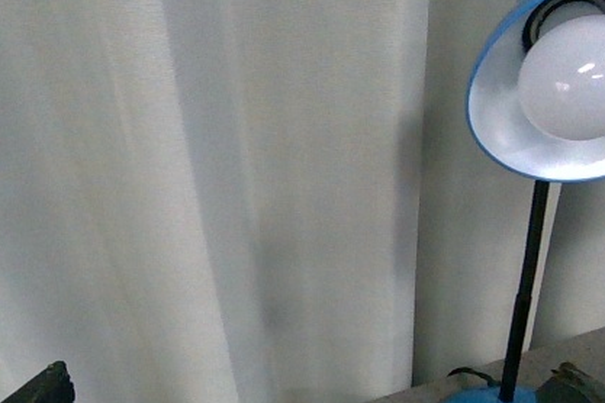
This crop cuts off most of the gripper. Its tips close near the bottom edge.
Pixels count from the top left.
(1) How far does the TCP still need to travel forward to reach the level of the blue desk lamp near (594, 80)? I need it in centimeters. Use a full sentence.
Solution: Measured along the approach axis, the fingertips are short of the blue desk lamp near (594, 80) by 20.2 cm.
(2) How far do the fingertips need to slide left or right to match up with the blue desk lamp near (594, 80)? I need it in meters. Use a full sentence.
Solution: The lateral offset of the blue desk lamp near (594, 80) from the gripper fingertips is 0.154 m to the right.
